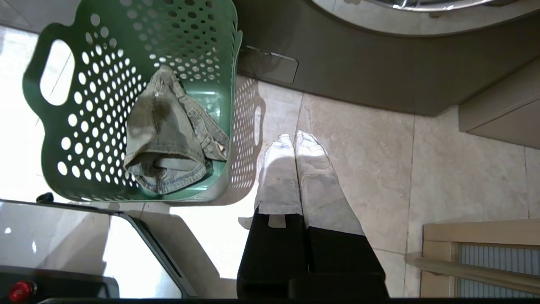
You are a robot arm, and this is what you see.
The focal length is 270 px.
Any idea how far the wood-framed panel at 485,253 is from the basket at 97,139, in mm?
747 mm

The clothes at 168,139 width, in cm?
21.0 cm

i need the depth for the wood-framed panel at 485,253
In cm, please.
49.7 cm

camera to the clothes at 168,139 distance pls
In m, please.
0.569 m

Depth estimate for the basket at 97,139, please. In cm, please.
49.4 cm

